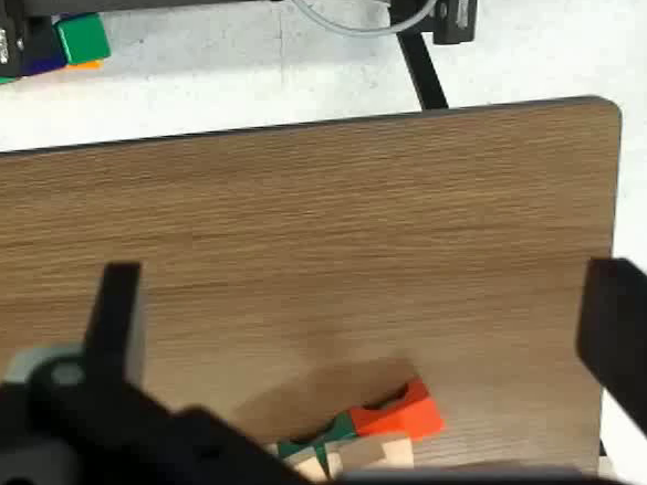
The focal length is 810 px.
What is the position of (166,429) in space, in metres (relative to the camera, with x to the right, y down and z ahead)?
(-0.018, 0.022, 0.094)

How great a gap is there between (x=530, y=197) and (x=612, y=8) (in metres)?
0.991

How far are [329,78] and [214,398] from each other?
34.01 inches

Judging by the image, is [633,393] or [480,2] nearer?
[633,393]

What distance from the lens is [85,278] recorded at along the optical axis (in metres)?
0.561

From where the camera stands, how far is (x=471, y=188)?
0.585m

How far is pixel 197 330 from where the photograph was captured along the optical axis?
23.24 inches

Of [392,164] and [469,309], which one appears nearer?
[392,164]

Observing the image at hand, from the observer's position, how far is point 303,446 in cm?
62.8

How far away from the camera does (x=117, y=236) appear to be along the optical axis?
554 millimetres

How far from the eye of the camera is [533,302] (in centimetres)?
62.6

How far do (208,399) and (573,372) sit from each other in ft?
0.917

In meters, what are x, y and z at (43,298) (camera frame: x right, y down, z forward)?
(-0.199, 0.040, 0.560)

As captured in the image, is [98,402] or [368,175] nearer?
[98,402]

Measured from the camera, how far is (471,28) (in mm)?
562

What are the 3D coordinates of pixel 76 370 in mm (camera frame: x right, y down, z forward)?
(-35, 18, 112)

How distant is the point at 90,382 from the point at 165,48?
1.267 metres

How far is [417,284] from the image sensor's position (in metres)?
0.606

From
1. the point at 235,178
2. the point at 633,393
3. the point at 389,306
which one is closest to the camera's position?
the point at 633,393

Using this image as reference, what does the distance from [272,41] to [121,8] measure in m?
0.834

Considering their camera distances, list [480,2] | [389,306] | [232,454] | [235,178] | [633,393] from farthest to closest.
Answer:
1. [480,2]
2. [389,306]
3. [235,178]
4. [633,393]
5. [232,454]

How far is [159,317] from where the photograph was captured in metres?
0.581

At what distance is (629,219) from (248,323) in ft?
3.886
